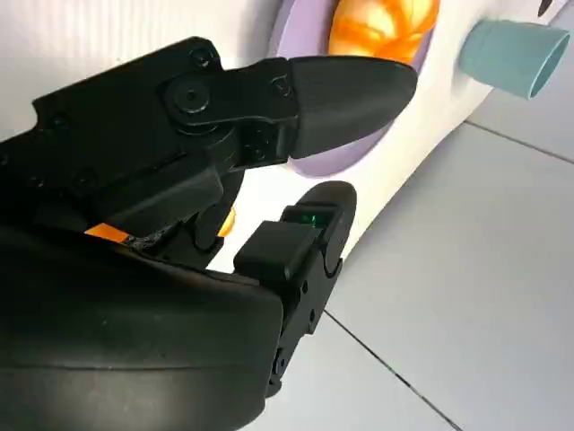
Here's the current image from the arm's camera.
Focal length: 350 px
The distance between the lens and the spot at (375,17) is 9.3 inches.
